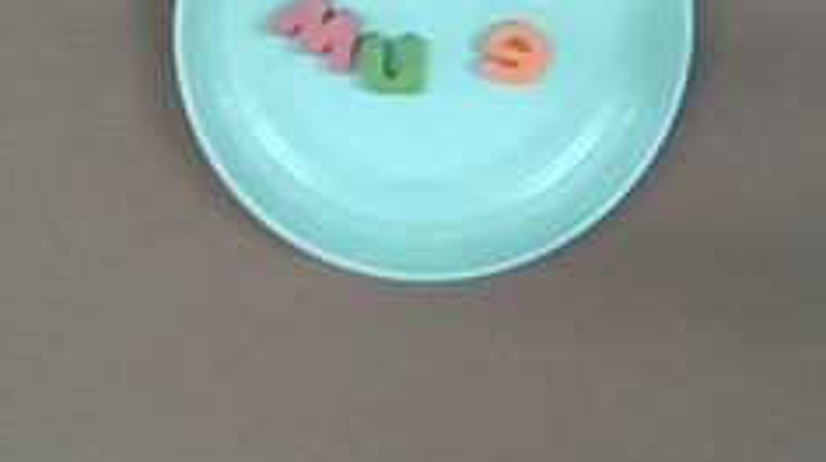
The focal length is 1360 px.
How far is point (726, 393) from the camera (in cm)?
59.6
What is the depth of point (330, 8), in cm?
53.1
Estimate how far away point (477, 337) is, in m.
0.582
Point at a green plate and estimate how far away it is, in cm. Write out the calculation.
Location: (299, 159)
Opposite edges: (173, 29), (694, 29)
Apparent span = 694 − 173 = 521 px
Physical span ≈ 19.9 cm
Depth = focal length × physical span ÷ apparent span = 1360 × 19.9 ÷ 521 = 51.9 cm
